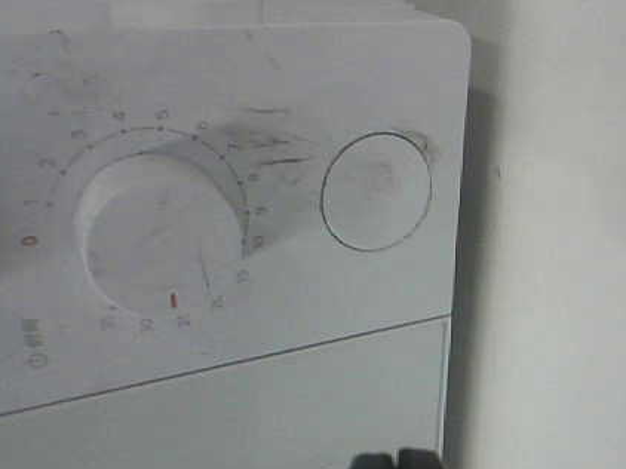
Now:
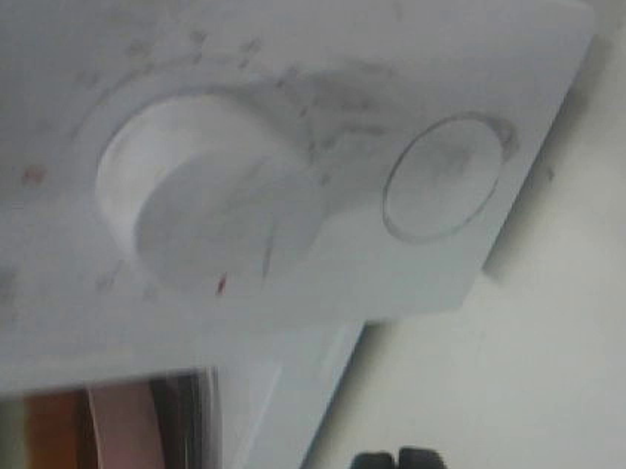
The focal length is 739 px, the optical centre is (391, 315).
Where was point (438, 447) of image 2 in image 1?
[486, 451]
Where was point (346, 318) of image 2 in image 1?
[334, 328]
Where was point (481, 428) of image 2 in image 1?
[510, 421]
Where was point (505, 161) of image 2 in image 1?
[431, 166]
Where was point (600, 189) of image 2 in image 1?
[533, 172]
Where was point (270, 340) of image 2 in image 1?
[270, 355]
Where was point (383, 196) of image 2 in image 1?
[322, 216]
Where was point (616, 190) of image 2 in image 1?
[543, 168]
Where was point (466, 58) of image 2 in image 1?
[351, 88]
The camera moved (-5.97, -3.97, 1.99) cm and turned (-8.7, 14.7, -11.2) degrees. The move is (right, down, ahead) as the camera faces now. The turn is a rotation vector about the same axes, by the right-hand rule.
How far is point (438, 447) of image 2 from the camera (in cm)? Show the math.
Match in image 1: (486, 451)
Lens distortion: small
Corrected for the turn = (486, 451) rotated by (8.7, -14.7, 11.2) degrees = (279, 335)
Shift in x = 279 - 438 = -159 px
Pixels from centre = 279 - 391 = -112 px
Depth = (focal length × move right - pixels from centre × move ahead) / shift = (739 × (-5.97) - (-112) × 1.99) / (-159) = (-4411.83 - (-222.88)) / (-159) = -4188.95 / (-159) = 26.3 cm
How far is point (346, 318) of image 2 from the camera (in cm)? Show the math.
Match in image 1: (334, 328)
Lens distortion: small
Corrected for the turn = (334, 328) rotated by (8.7, -14.7, 11.2) degrees = (144, 181)
Shift in x = 144 - 346 = -202 px
Pixels from centre = 144 - 391 = -247 px
Depth = (focal length × move right - pixels from centre × move ahead) / shift = (739 × (-5.97) - (-247) × 1.99) / (-202) = (-4411.83 - (-491.53)) / (-202) = -3920.3 / (-202) = 19.4 cm
